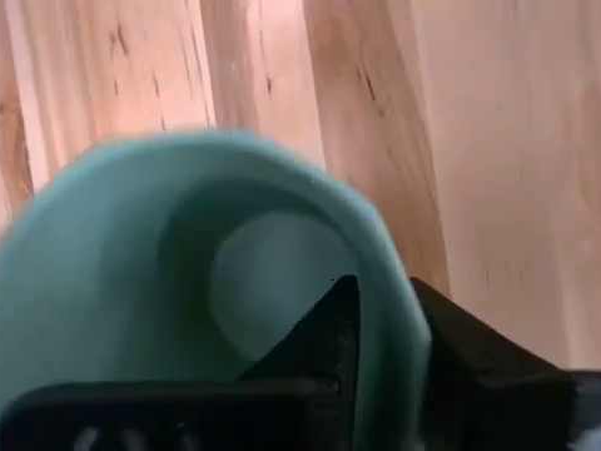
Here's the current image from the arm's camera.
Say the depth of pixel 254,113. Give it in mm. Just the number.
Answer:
174
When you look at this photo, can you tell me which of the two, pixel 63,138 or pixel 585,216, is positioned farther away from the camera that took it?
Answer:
pixel 63,138
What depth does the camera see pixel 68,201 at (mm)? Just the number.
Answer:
98
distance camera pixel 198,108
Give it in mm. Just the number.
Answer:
179
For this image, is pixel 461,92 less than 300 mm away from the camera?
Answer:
yes
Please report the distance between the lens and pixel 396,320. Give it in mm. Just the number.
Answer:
83
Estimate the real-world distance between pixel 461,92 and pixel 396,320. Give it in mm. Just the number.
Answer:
115
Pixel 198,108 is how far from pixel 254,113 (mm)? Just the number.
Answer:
25
